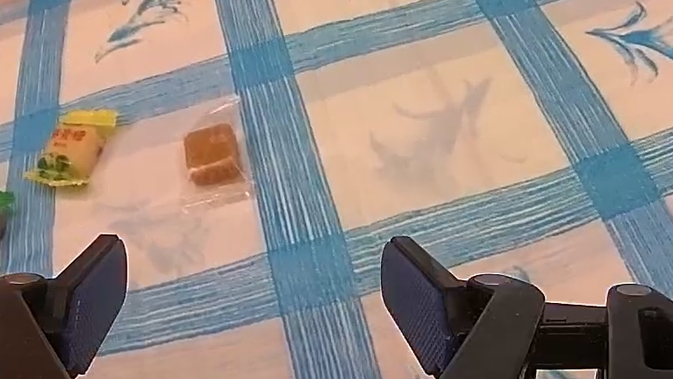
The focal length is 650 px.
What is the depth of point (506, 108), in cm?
25.1
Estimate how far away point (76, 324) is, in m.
0.098
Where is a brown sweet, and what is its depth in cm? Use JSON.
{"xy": [213, 149], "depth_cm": 26.1}
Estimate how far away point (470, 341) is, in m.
0.075
